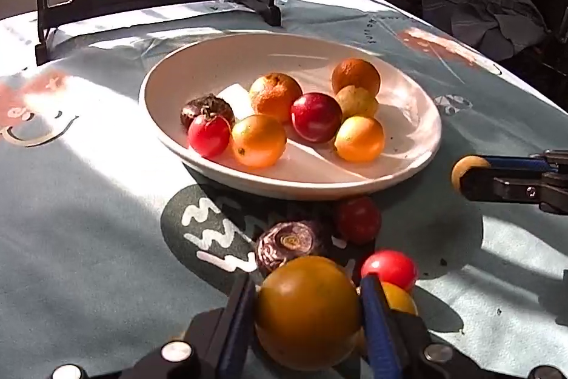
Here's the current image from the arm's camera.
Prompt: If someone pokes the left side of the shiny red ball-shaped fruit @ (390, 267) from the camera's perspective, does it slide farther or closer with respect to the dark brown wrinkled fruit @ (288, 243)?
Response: farther

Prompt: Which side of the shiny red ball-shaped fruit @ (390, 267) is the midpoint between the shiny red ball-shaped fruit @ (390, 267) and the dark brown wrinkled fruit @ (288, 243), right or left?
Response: left

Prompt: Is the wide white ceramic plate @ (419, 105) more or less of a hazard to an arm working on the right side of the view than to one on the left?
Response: more

